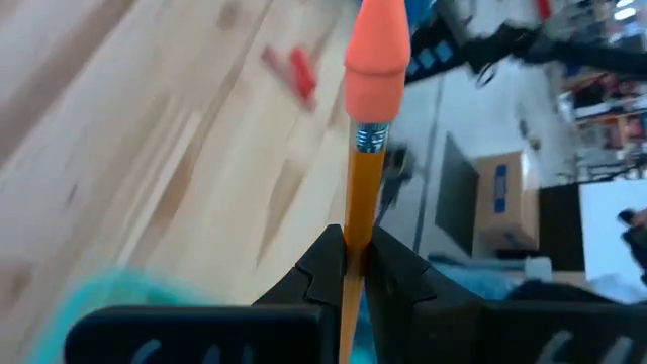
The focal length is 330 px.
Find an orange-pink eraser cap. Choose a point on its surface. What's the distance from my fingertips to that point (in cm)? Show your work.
Where the fingertips would meet: pixel (356, 242), depth ≈ 11.0 cm
Orange-pink eraser cap: pixel (378, 54), depth ≈ 6.6 cm
Forward = object depth - fingertip depth = 6.6 - 11.0 = -4.4 cm
Right of the fingertips ≈ 0.1 cm
Down from the fingertips ≈ -4.6 cm
Total distance = √(forward² + right² + down²) = √((-4.4)² + 0.1² + (-4.6)²) = 6.4 cm
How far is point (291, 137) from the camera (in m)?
0.365
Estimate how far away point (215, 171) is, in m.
0.296
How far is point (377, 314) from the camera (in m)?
0.079
